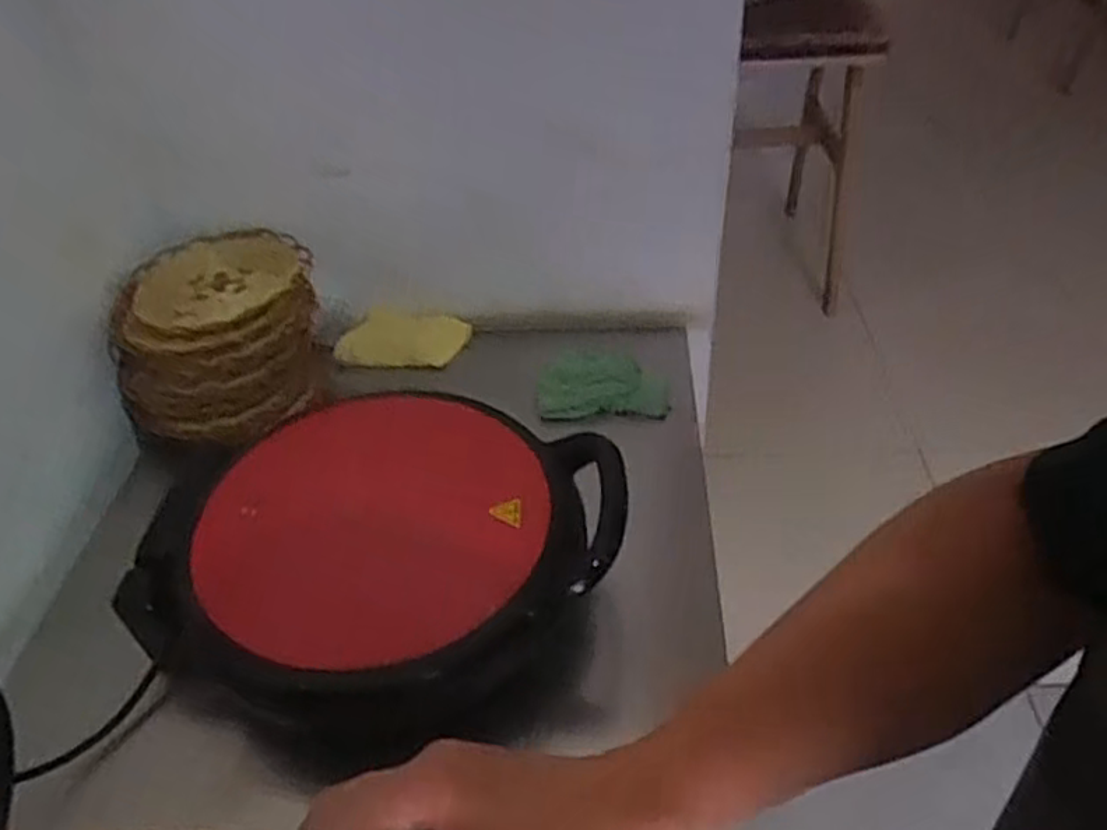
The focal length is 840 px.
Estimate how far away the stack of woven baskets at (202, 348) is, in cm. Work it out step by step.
Endpoints: (222, 232), (222, 444)
Actual size ≈ 22.4 cm
Size in pixels = 444 - 232 = 212 px
Distance = focal length · actual size / size in pixels = 840 · 22.4 / 212 = 88.8 cm
